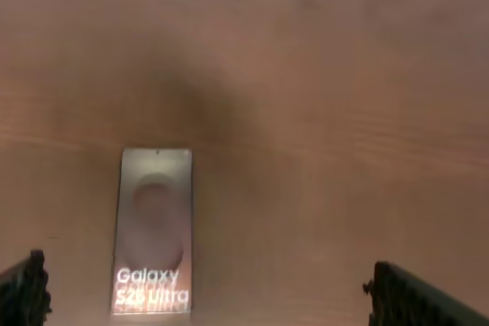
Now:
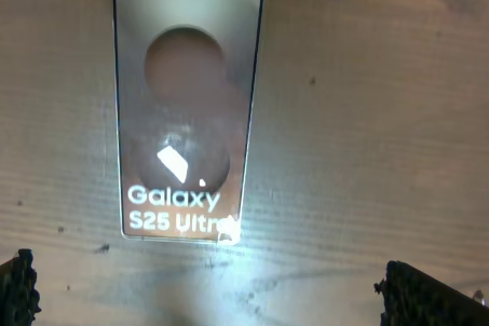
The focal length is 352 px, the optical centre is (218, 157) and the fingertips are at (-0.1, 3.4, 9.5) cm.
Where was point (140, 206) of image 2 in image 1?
[125, 285]
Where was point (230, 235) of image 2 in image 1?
[186, 305]
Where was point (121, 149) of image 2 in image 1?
[115, 247]
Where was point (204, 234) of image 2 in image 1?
[168, 305]
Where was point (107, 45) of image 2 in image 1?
[112, 192]
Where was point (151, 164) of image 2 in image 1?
[134, 253]
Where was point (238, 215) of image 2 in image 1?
[191, 287]
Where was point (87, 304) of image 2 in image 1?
out of view
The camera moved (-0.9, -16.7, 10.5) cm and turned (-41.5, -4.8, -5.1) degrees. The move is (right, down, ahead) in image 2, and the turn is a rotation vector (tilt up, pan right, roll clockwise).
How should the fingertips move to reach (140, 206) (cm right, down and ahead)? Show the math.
In image 1: (125, 285)
Lens distortion: small
Corrected for the turn = (125, 285) rotated by (41.5, 4.8, 5.1) degrees = (157, 11)
Shift in y = 11 - 206 = -195 px
Pixels from centre = 11 - 157 = -146 px
Depth = (focal length * move down - pixels from centre * move ahead) / shift = (352 * (-16.7) - (-146) * 10.5) / (-195) = (-5878.4 - (-1533)) / (-195) = -4345.4 / (-195) = 22.3 cm
Right of the camera = (x - centre x) * depth / focal length = (140 - 218) * 22.3 / 352 = -4.9 cm
Down from the camera = (y - centre y) * depth / focal length = (206 - 157) * 22.3 / 352 = 3.1 cm
Offset = (right, down, depth) - fingertips = (-4.9, 3.1, 22.3) - (-0.1, 3.4, 9.5) = (-4.8, -0.3, 12.8) cm
Would the fingertips close on that exact spot? no
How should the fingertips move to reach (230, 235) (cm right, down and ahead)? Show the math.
In image 1: (186, 305)
Lens distortion: small
Corrected for the turn = (186, 305) rotated by (41.5, 4.8, 5.1) degrees = (216, 36)
Shift in y = 36 - 235 = -199 px
Pixels from centre = 36 - 157 = -121 px
Depth = (focal length * move down - pixels from centre * move ahead) / shift = (352 * (-16.7) - (-121) * 10.5) / (-199) = (-5878.4 - (-1270.5)) / (-199) = -4607.9 / (-199) = 23.2 cm
Right of the camera = (x - centre x) * depth / focal length = (230 - 218) * 23.2 / 352 = 0.8 cm
Down from the camera = (y - centre y) * depth / focal length = (235 - 157) * 23.2 / 352 = 5.1 cm
Offset = (right, down, depth) - fingertips = (0.8, 5.1, 23.2) - (-0.1, 3.4, 9.5) = (0.9, 1.7, 13.7) cm
Would the fingertips close on that exact spot? no
